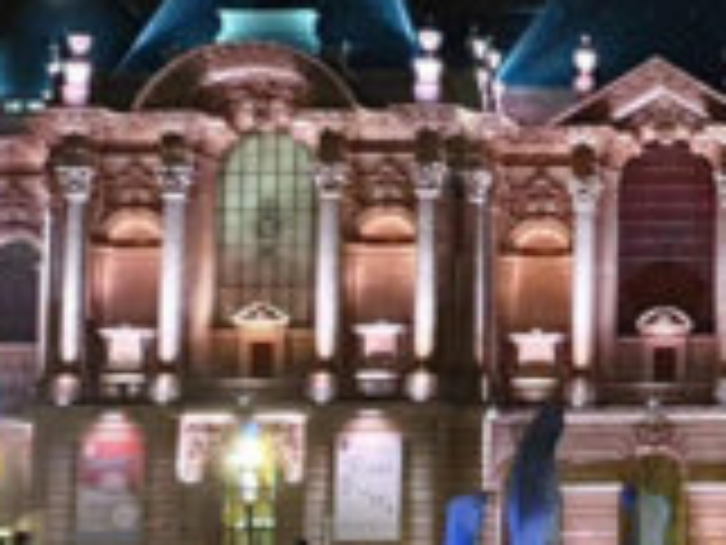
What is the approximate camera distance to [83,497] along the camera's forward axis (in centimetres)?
8005

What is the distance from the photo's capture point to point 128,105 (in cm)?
8105

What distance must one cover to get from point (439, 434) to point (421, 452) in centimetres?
59

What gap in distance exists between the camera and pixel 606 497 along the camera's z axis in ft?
260

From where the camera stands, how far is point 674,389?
7896cm

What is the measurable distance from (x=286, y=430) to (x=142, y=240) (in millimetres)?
6088

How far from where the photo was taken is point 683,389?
259 feet

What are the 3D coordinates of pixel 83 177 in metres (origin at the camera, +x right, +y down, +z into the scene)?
(-6.48, -2.22, 79.87)

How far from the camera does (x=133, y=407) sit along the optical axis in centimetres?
7942

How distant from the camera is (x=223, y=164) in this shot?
80711 millimetres

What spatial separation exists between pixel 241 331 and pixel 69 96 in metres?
6.81

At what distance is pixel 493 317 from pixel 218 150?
7.60m

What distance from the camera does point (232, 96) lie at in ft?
261

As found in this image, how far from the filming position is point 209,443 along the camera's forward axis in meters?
79.3

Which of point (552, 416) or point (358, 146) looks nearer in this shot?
point (552, 416)

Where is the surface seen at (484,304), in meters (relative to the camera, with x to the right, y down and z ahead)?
(2.88, 0.75, 79.89)

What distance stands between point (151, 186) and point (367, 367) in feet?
22.2

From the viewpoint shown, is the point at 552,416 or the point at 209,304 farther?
the point at 209,304

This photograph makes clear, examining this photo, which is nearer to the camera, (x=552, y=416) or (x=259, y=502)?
(x=552, y=416)

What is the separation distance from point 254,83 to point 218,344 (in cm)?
628

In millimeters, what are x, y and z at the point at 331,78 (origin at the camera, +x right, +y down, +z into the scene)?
(-728, -4524, 78831)
